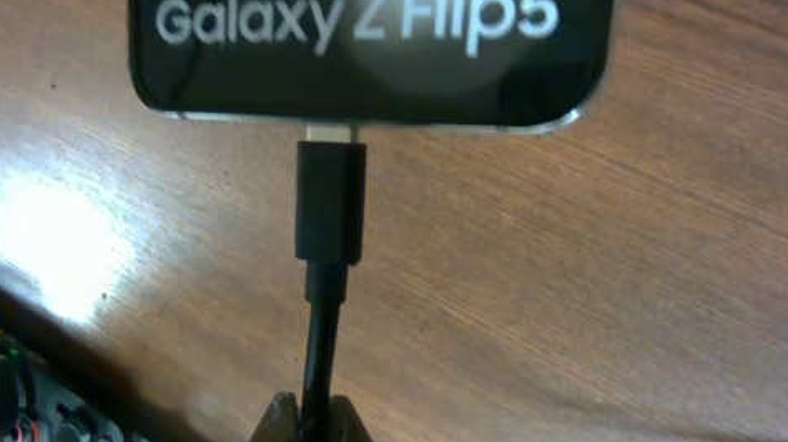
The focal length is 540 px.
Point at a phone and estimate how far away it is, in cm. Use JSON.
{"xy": [414, 25], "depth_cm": 7.1}
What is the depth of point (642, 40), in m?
0.258
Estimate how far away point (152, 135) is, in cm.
34.7
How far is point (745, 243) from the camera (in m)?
0.244
